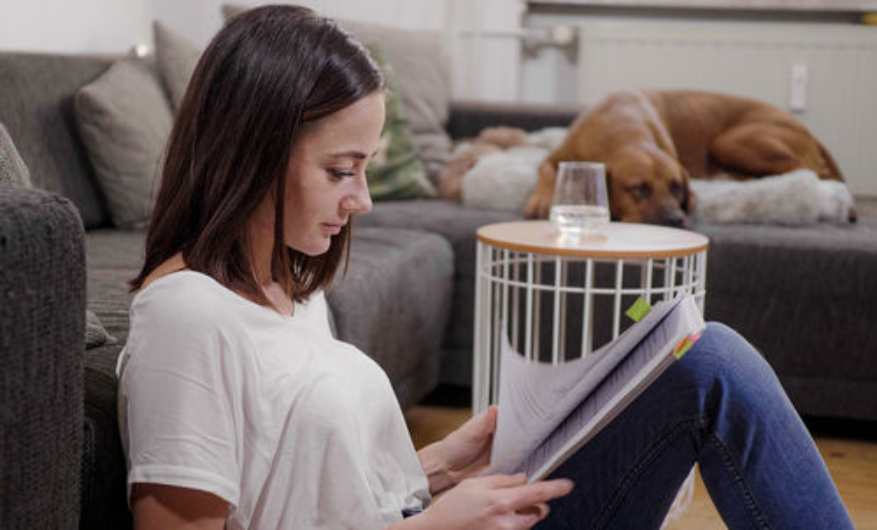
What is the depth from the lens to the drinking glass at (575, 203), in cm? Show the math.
Edges: (579, 161), (579, 236)
True size parallel to the image plane ≈ 12.8 cm
Apparent size = 236 - 161 = 75 px
Focal length ≈ 1030 px
Distance from the camera = focal length × true size / apparent size = 1030 × 12.8 / 75 = 175.8 cm
